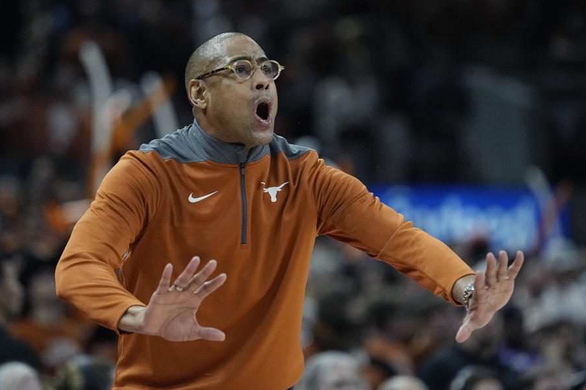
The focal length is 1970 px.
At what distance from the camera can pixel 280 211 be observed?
23.5ft

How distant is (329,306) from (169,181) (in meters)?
7.51

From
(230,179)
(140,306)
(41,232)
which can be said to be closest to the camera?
(140,306)

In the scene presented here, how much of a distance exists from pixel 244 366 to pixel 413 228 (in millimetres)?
839

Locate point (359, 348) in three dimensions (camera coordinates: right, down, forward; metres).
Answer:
(0.49, 1.14, 14.63)

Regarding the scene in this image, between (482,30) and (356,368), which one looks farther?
(482,30)

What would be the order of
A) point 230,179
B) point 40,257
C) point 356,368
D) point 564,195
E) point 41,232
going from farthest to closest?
1. point 564,195
2. point 41,232
3. point 40,257
4. point 356,368
5. point 230,179

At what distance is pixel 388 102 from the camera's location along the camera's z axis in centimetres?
2656

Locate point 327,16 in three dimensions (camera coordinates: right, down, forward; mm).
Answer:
(485, -2533, 27837)

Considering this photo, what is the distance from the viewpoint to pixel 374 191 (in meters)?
24.0

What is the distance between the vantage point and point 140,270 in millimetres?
6892

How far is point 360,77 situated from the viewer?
25492 mm

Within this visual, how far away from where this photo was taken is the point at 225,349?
6888 millimetres

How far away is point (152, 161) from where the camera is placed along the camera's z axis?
6901 millimetres

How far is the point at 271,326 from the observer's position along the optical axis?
6.97 meters

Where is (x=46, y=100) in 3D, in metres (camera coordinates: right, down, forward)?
(-2.79, -1.06, 22.23)

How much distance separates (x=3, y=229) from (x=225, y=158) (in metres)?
12.0

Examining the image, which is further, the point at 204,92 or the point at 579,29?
the point at 579,29

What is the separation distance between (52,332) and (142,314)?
332 inches

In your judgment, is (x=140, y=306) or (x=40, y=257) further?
(x=40, y=257)

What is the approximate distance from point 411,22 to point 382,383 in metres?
15.4

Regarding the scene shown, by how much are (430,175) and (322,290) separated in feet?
26.5

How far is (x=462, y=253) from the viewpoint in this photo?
71.2 ft
